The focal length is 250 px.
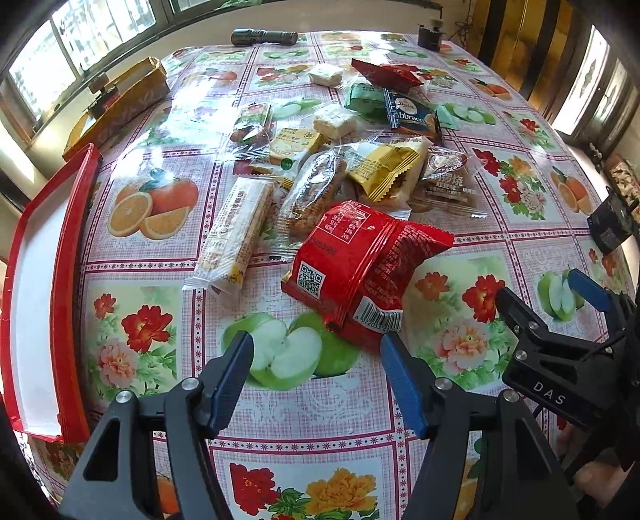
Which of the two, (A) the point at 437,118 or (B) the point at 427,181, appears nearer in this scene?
(B) the point at 427,181

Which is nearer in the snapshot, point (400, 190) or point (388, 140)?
point (400, 190)

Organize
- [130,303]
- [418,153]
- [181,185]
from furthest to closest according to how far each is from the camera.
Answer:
[181,185]
[418,153]
[130,303]

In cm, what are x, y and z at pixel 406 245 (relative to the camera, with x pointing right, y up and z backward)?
(4.4, 1.2, -11.7)

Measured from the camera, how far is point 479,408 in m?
0.06

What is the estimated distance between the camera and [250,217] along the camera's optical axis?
0.16 metres

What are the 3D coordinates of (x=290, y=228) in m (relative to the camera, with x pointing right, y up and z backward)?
(-0.018, 0.027, -0.158)

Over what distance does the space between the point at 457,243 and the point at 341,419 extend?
0.469 feet

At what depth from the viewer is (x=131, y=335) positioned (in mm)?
133

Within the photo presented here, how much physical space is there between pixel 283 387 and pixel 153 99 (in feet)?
1.19

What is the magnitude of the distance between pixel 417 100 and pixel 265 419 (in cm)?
32.4

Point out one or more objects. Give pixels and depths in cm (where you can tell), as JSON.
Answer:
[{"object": "red tray", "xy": [67, 288]}, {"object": "tablecloth", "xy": [459, 340], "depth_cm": 13.4}, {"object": "red packet", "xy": [360, 272], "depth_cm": 11.6}]

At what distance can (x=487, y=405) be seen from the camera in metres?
0.06

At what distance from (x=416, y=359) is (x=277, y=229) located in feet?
0.39

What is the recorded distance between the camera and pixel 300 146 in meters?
0.18

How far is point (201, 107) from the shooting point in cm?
22.9

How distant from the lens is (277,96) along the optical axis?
0.805 feet

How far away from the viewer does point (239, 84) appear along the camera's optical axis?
0.26m
